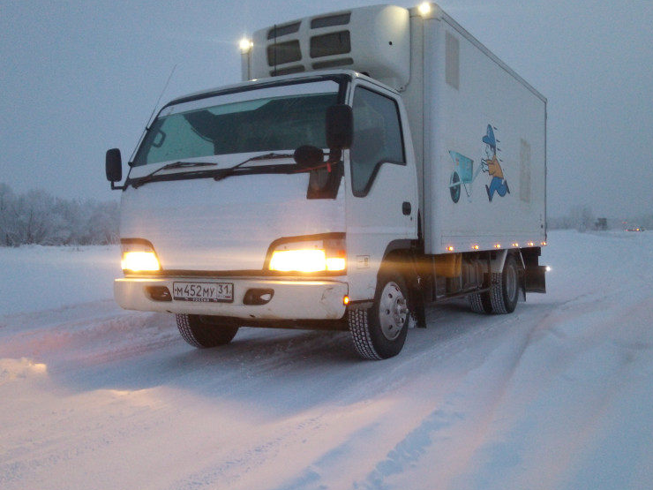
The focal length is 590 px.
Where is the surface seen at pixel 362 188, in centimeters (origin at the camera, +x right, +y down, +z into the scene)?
(29, -46, 477)

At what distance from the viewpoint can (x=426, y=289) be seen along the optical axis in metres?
5.96

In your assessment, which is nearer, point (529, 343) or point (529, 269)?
point (529, 343)

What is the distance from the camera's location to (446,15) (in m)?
6.27

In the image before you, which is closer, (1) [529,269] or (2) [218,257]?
(2) [218,257]

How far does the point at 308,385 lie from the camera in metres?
4.56

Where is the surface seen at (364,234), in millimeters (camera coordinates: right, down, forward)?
(312, -86, 4782)

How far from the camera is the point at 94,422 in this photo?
371cm

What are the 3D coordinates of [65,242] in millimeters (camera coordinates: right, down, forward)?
(-22364, -231, 50768)

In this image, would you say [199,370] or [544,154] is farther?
[544,154]

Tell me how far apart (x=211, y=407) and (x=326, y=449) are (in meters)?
1.29

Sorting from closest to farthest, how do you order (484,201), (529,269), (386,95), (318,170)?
(318,170)
(386,95)
(484,201)
(529,269)

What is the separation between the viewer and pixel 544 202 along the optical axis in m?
10.4

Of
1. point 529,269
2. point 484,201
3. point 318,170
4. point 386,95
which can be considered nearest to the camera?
point 318,170

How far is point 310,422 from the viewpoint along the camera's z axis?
3540mm

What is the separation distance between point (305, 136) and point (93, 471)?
9.32ft

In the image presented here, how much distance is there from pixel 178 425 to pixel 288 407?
2.39 feet

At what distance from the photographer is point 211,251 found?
4.74 m

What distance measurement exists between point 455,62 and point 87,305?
6.04 m

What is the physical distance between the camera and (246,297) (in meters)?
4.57

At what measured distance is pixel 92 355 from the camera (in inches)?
228

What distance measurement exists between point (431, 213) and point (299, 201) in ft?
6.47

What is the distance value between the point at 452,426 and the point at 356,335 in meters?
1.91
